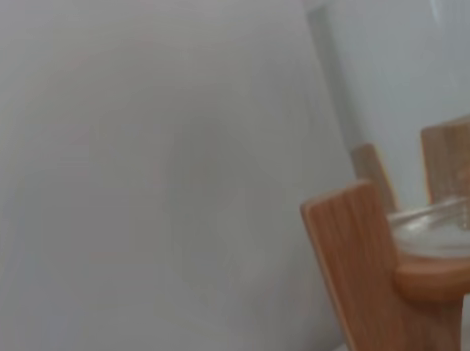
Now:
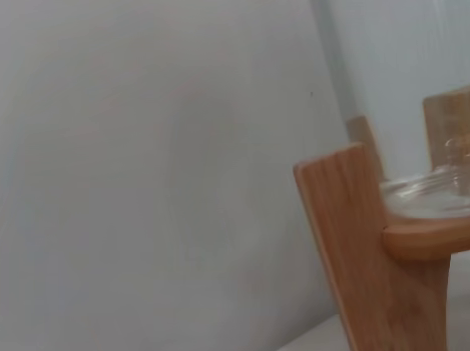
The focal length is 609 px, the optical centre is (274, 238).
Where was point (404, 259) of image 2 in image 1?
[416, 298]
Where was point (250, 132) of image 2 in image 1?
[251, 161]
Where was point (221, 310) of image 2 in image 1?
[226, 344]
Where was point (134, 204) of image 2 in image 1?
[136, 239]
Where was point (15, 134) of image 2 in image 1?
[13, 173]
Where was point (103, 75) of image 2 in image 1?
[103, 110]
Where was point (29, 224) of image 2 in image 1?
[28, 264]
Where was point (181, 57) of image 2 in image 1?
[181, 89]
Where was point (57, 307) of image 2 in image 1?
[58, 348]
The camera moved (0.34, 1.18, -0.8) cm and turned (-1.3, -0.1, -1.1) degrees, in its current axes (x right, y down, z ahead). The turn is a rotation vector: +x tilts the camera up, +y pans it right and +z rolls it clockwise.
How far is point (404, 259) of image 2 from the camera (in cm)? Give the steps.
Match in image 1: (416, 298)
Lens distortion: small
Corrected for the turn = (416, 298) rotated by (1.3, 0.1, 1.1) degrees = (416, 287)
Parallax in y = 287 - 259 = 28 px
Pixels from centre = 287 - 238 = 49 px
Depth = (focal length * move down - pixels from centre * move ahead) / parallax = (609 * 1.18 - 49 * (-0.8)) / 28 = (718.62 - (-39.2)) / 28 = 757.82 / 28 = 27.1 cm
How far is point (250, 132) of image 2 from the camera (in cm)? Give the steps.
Match in image 1: (251, 161)
Lens distortion: small
Corrected for the turn = (251, 161) rotated by (1.3, 0.1, 1.1) degrees = (254, 147)
Parallax in y = 147 - 132 = 15 px
Pixels from centre = 147 - 238 = -91 px
Depth = (focal length * move down - pixels from centre * move ahead) / parallax = (609 * 1.18 - (-91) * (-0.8)) / 15 = (718.62 - 72.8) / 15 = 645.82 / 15 = 43.1 cm
